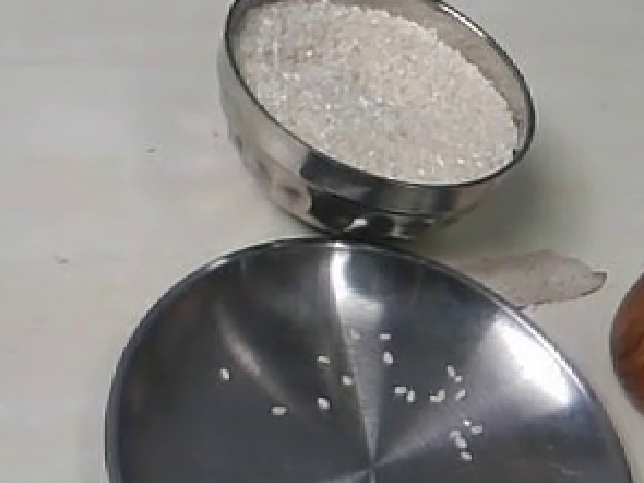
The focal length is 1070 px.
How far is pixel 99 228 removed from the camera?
0.442 m

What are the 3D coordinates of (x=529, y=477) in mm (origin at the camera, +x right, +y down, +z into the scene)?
(81, 93, 418)

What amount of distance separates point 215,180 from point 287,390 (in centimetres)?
11.4

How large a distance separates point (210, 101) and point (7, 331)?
16.9cm

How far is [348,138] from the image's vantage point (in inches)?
17.19

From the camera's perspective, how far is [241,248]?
45.9 centimetres

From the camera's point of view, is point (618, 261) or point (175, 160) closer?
point (175, 160)

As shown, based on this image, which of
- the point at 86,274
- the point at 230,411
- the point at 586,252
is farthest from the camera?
the point at 586,252

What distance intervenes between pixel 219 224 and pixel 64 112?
0.284 ft

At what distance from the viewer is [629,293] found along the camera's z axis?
0.477m

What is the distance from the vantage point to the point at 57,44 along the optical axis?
51.0 cm

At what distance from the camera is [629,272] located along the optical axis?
0.530m

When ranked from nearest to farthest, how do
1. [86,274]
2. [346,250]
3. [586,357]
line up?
[86,274] < [346,250] < [586,357]

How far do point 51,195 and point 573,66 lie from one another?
0.335 meters

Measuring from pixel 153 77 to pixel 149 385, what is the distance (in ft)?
0.605

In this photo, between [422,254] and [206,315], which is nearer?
[206,315]

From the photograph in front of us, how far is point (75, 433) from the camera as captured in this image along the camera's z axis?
0.375 m

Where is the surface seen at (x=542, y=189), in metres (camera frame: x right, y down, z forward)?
(0.113, -0.027, 0.553)

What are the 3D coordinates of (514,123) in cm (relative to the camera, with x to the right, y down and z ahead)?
(8.5, -5.2, 47.8)

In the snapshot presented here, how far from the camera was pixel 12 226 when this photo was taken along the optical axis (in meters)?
0.429

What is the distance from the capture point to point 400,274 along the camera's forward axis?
17.95 inches

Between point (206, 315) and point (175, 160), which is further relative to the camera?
point (175, 160)

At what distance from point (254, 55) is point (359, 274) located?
0.334ft
